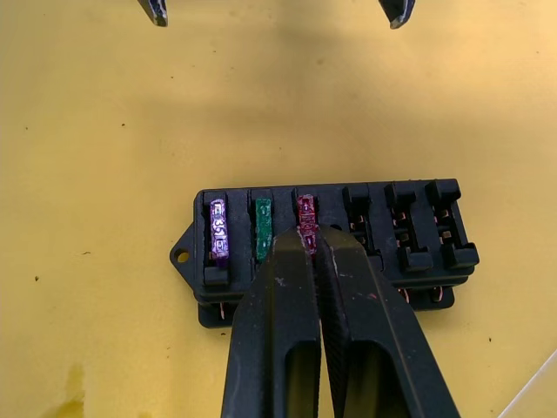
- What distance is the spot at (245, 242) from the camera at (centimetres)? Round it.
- Approximately 11 cm
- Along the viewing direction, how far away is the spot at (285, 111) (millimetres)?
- Approximately 156 mm
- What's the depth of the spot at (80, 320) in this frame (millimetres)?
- Approximately 121 mm
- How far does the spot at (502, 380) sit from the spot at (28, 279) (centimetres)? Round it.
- Approximately 17 cm
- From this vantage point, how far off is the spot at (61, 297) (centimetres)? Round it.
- Approximately 12 cm
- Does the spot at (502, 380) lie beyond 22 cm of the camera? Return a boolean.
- False
